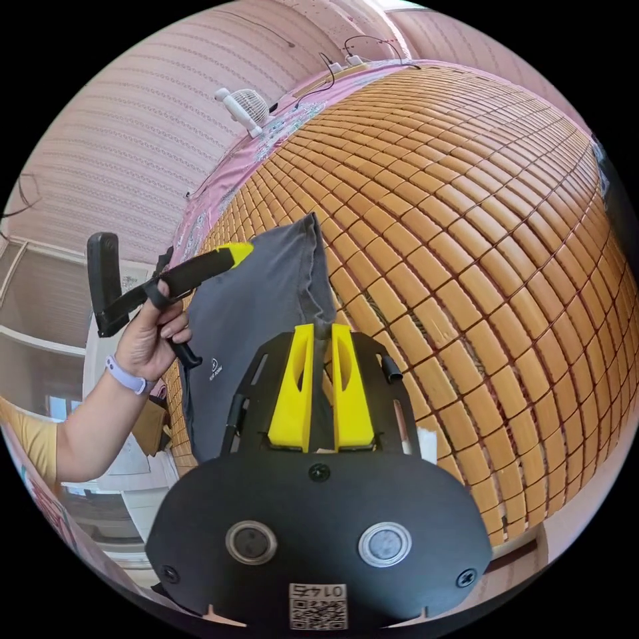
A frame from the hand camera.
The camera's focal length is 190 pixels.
Input: Estimate the camera's range to the point at (176, 229).
A. 0.540 m
B. 1.036 m
C. 0.281 m
Output: B
Input: Estimate the camera's range to the point at (414, 342).
A. 0.055 m
B. 0.127 m
C. 0.083 m
Output: B
Input: Estimate the camera's range to the point at (450, 187).
A. 0.118 m
B. 0.180 m
C. 0.050 m
D. 0.077 m
Output: A
Input: Estimate the camera's range to the point at (457, 419).
A. 0.218 m
B. 0.099 m
Output: B
Input: Estimate the camera's range to the point at (471, 247).
A. 0.068 m
B. 0.108 m
C. 0.171 m
D. 0.272 m
Output: B
